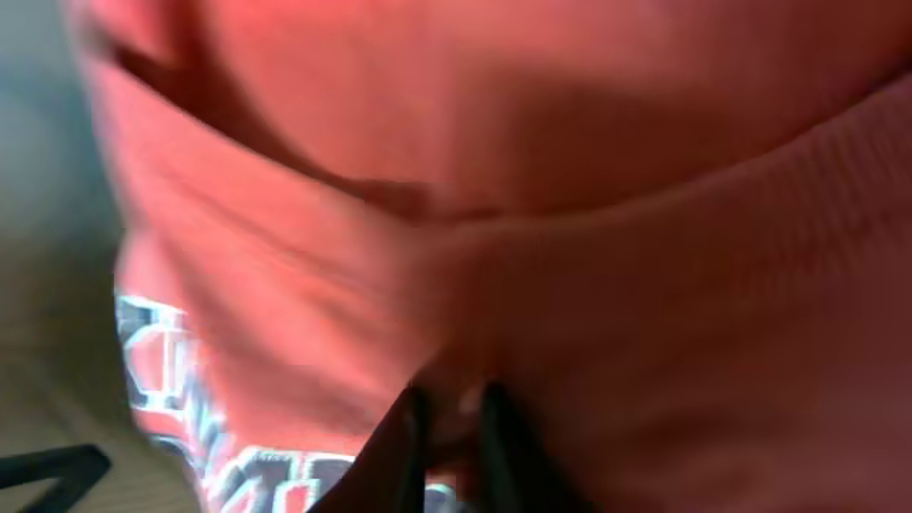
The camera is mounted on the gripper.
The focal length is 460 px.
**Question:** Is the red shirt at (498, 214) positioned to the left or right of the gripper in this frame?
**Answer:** I'm going with right.

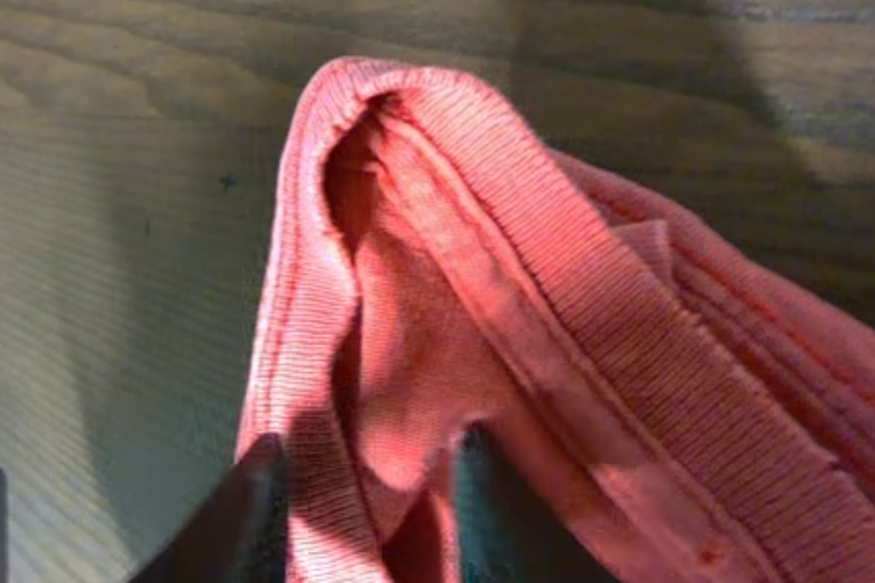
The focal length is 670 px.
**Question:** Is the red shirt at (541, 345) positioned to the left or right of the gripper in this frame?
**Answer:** I'm going with right.

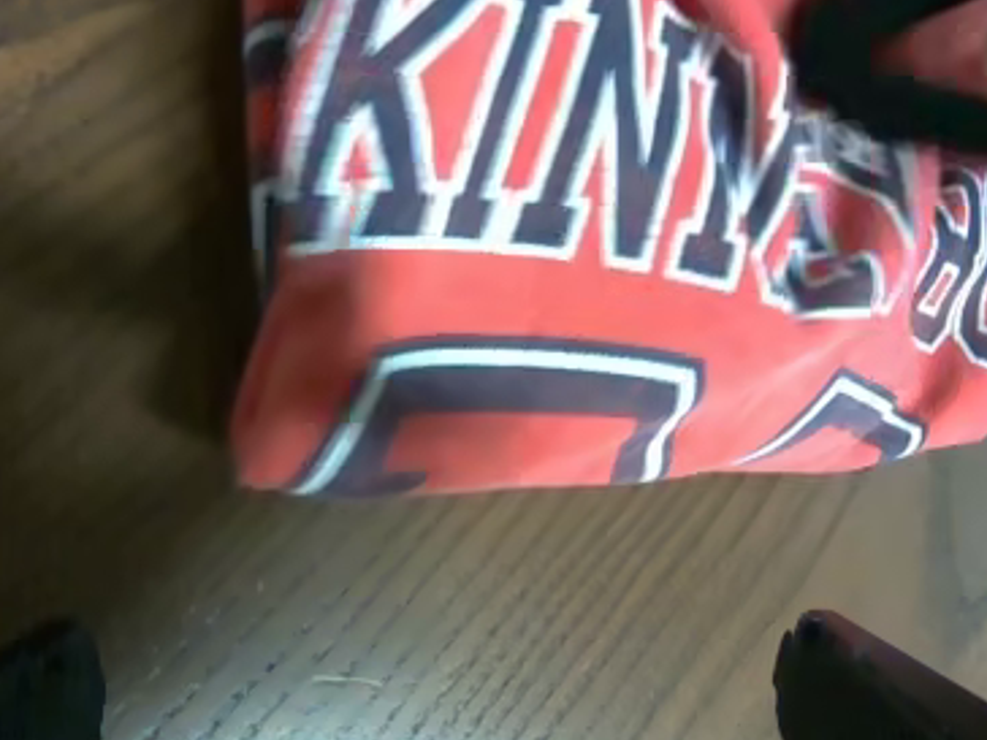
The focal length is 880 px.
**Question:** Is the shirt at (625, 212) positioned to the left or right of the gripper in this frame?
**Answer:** I'm going with right.

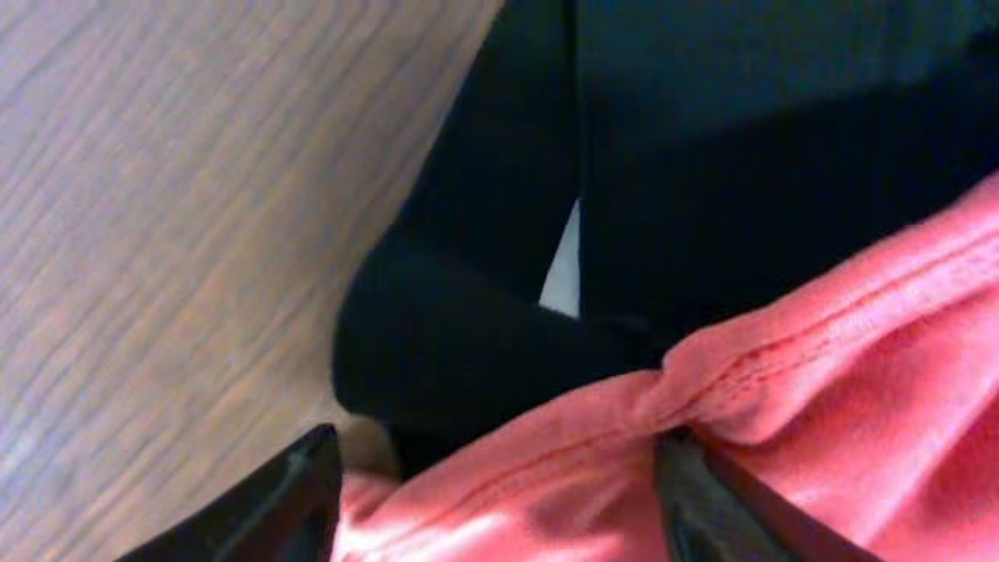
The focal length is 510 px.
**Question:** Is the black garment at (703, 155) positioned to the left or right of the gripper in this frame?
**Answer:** I'm going with right.

